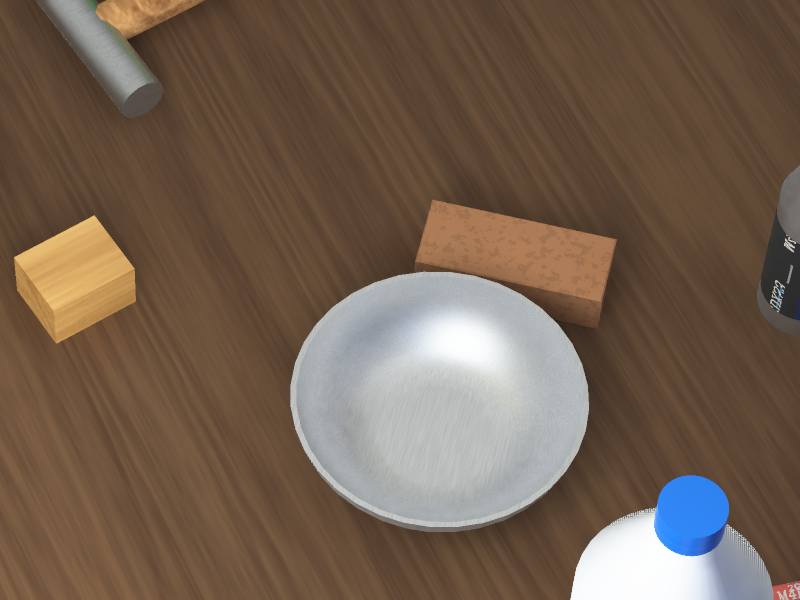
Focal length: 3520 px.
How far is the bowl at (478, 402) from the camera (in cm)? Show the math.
Actual size ≈ 15.3 cm
Endpoints: (291, 402), (588, 402)
Size in pixels = 588 - 291 = 297 px
Depth = focal length · actual size / size in pixels = 3520 · 15.3 / 297 = 181.3 cm
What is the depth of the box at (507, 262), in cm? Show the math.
Actual size ≈ 10.2 cm
Endpoints: (420, 243), (607, 284)
Size in pixels = √((607 - 420)² + (284 - 243)²) = 191 px
Depth = focal length · actual size / size in pixels = 3520 · 10.2 / 191 = 188.0 cm
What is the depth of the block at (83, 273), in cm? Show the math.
Actual size ≈ 5.8 cm
Endpoints: (28, 304), (122, 253)
Size in pixels = √((122 - 28)² + (304 - 253)²) = 107 px
Depth = focal length · actual size / size in pixels = 3520 · 5.8 / 107 = 190.8 cm
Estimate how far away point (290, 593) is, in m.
1.791
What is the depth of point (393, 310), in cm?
185.4
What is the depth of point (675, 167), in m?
1.944
